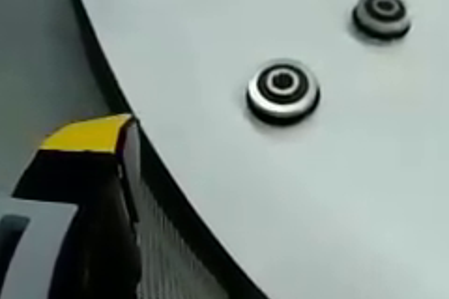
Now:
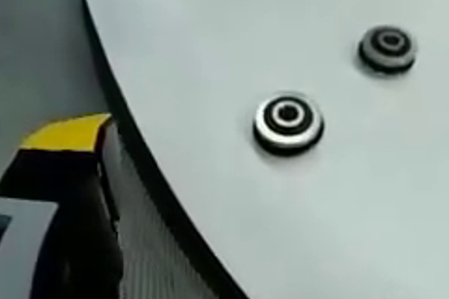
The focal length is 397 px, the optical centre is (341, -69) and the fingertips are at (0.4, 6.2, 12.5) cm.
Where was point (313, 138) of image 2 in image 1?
[308, 106]
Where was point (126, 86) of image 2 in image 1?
[116, 65]
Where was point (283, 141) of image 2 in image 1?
[277, 109]
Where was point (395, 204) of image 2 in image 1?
[394, 173]
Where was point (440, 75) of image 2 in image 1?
[433, 43]
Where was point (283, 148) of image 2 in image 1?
[277, 117]
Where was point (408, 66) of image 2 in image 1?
[403, 32]
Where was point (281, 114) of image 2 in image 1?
[275, 82]
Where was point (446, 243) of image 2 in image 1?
[446, 214]
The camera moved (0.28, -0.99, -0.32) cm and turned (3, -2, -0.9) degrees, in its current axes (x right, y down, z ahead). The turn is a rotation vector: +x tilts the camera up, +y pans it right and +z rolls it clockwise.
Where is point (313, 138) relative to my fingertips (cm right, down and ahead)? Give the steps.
Match in image 1: (308, 106)
Lens distortion: too large to triangulate
Estimated depth ≈ 21.3 cm
Right of the camera ≈ -1.7 cm
Down from the camera ≈ 12.3 cm
From the fingertips = (right, down, depth) − fingertips = (-1.7, 12.3, 21.3) − (0.4, 6.2, 12.5) = (-2.1, 6.1, 8.8) cm
Is that point where the fingertips would close? no
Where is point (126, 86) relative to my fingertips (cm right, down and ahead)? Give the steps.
Match in image 1: (116, 65)
Lens distortion: too large to triangulate
Estimated depth ≈ 23.6 cm
Right of the camera ≈ -15.2 cm
Down from the camera ≈ 11.0 cm
From the fingertips = (right, down, depth) − fingertips = (-15.2, 11.0, 23.6) − (0.4, 6.2, 12.5) = (-15.6, 4.8, 11.1) cm
Is that point where the fingertips would close? no
